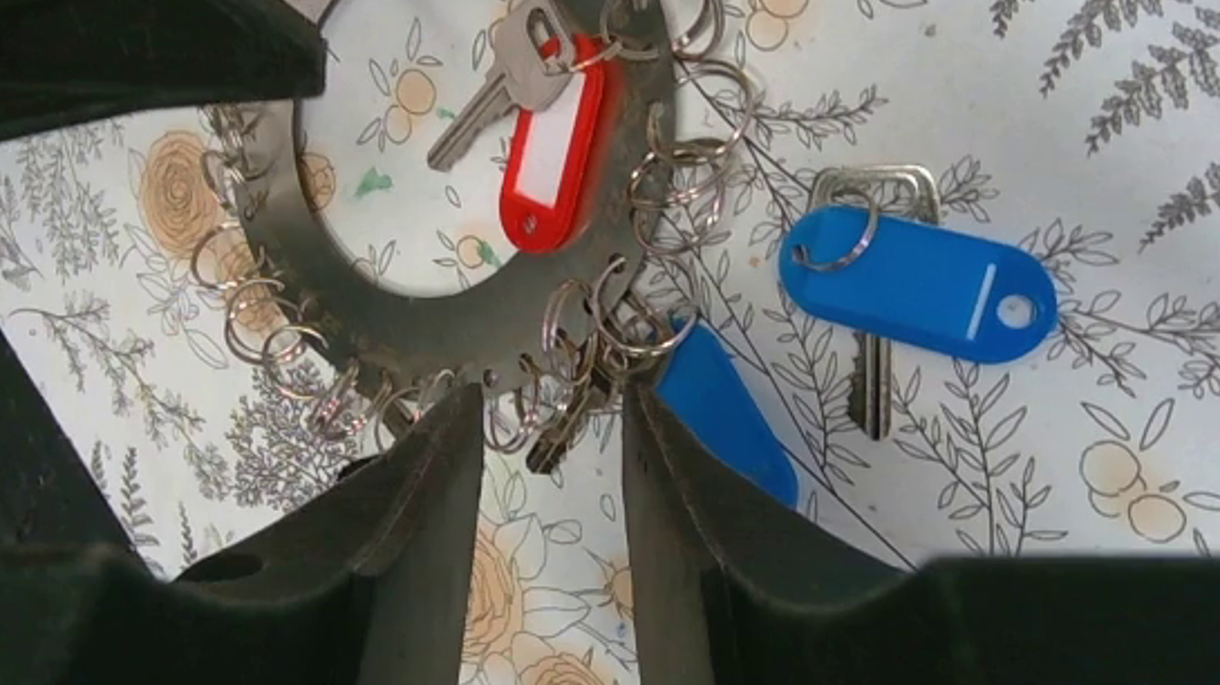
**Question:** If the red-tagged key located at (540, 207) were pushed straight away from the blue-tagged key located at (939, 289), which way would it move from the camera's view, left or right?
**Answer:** left

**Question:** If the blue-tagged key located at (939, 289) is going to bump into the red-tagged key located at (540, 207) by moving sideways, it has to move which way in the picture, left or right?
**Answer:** left

